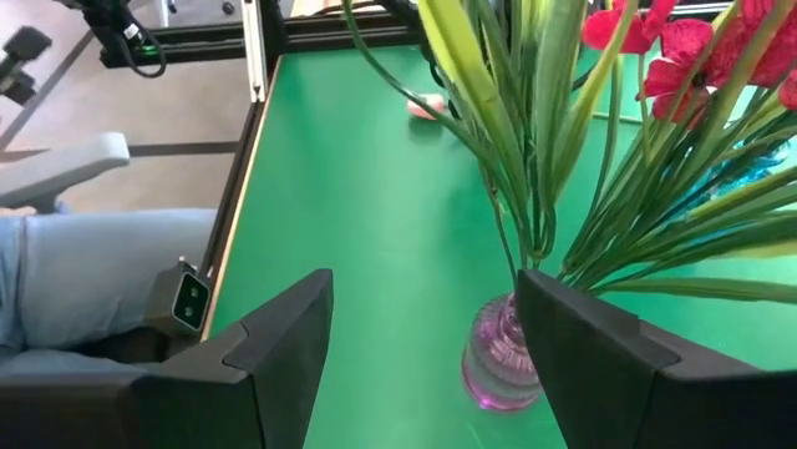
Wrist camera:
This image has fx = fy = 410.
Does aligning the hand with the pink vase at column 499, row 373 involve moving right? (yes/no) yes
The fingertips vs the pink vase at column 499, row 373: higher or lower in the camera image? The fingertips are higher in the camera image.
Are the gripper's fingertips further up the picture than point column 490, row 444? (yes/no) Yes.
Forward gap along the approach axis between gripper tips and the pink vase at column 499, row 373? 10.8 cm along the approach axis.
